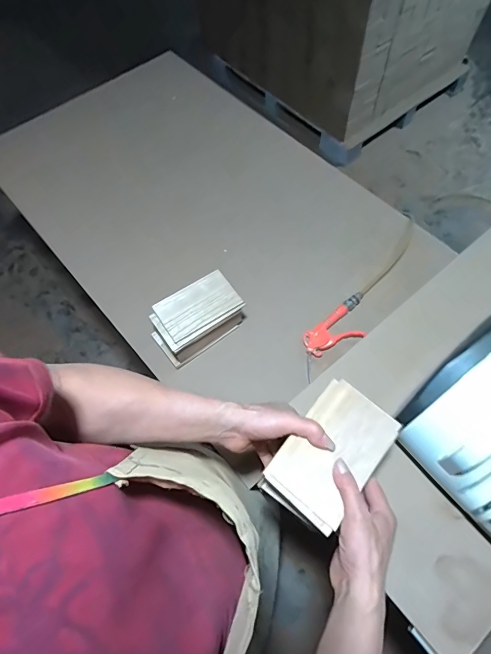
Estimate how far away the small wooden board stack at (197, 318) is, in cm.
80.9
